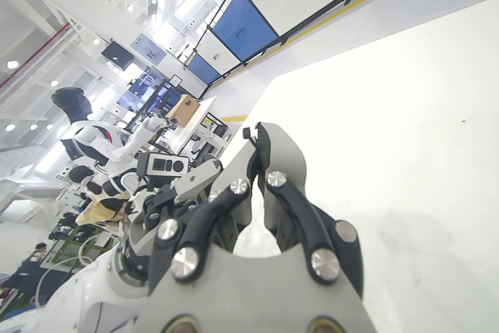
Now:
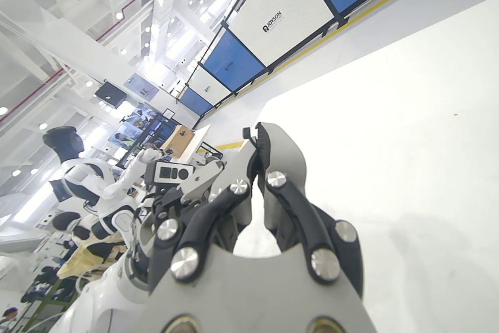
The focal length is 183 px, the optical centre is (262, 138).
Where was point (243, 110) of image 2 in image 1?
[252, 82]
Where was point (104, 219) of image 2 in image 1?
[113, 178]
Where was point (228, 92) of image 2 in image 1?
[238, 61]
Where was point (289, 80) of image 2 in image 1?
[303, 53]
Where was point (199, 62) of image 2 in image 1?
[209, 25]
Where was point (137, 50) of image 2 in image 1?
[145, 7]
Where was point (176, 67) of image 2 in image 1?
[185, 29]
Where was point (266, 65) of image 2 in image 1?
[279, 34]
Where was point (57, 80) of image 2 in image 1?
[64, 35]
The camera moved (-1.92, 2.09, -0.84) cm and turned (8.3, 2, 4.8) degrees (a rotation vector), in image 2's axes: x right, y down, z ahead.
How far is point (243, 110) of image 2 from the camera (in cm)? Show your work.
Match in image 1: (252, 82)
Lens distortion: small
Corrected for the turn = (252, 82) rotated by (-8.3, -2, -4.8) degrees = (243, 111)
Shift in y = 111 − 110 = 1 px, too small to triangulate
Estimated depth ≈ 313.3 cm
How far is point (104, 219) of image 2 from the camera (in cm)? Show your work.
Match in image 1: (113, 178)
Lens distortion: too large to triangulate
Estimated depth ≈ 136.4 cm
